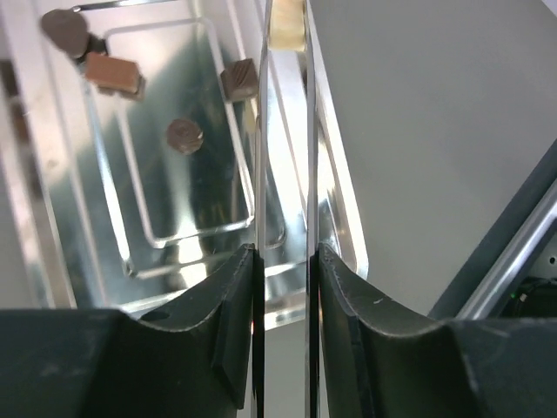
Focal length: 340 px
distance camera to the steel tray near [174, 209]: 275 mm
the spot at pixel [399, 296] depth estimate: 309 mm
measured distance the steel tray near [174, 209] to the dark block near [239, 80]: 119 mm
viewer distance to the dark block near [239, 80]: 281 mm
camera depth of the spot at pixel [0, 229]: 253 mm
camera depth of the spot at pixel [199, 252]: 278 mm
the spot at pixel [57, 187] distance to camera: 260 mm
